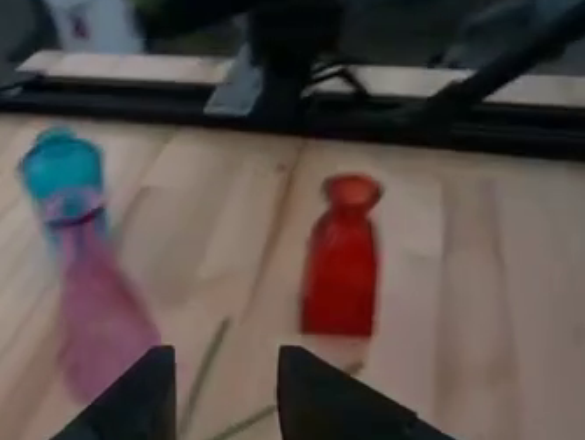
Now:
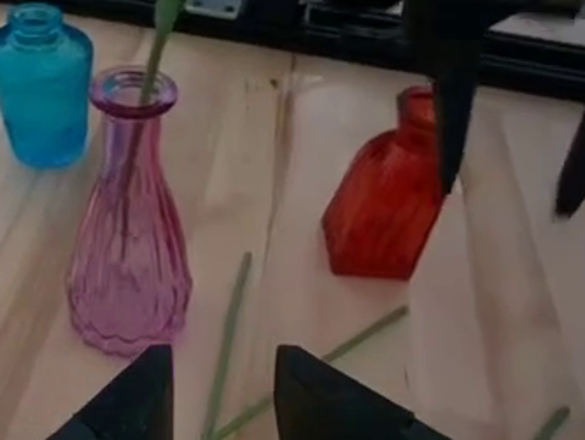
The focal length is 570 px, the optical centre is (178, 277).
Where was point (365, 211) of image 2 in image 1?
[317, 277]
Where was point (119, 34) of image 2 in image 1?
[155, 134]
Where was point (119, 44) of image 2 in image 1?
[152, 143]
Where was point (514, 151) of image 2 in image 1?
[505, 214]
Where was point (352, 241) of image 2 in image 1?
[312, 303]
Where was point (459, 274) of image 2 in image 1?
[424, 331]
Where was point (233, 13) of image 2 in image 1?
[246, 110]
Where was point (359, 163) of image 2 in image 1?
[311, 237]
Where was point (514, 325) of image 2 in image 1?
[470, 377]
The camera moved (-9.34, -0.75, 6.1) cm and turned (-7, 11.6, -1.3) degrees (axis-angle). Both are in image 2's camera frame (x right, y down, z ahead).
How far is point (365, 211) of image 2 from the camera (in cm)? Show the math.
Match in image 1: (317, 277)
Lens distortion: small
With the camera's turn undone = (317, 277) rotated by (7, -11.6, 1.3) degrees = (200, 210)
Parallax in x = 200 - 365 = -165 px
Pixels from centre = 200 - 178 = 22 px
Depth = (focal length · move right - pixels from centre · move ahead) / parallax = (570 · (-9.34) - 22 · 6.1) / (-165) = (-5323.8 - 134.2) / (-165) = -5458 / (-165) = 33.1 cm
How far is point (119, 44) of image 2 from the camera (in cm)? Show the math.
Match in image 1: (152, 143)
Lens distortion: small
With the camera's turn undone = (152, 143) rotated by (7, -11.6, 1.3) degrees = (34, 59)
Parallax in x = 34 - 119 = -85 px
Pixels from centre = 34 - 178 = -144 px
Depth = (focal length · move right - pixels from centre · move ahead) / parallax = (570 · (-9.34) - (-144) · 6.1) / (-85) = (-5323.8 - (-878.4)) / (-85) = -4445.4 / (-85) = 52.3 cm
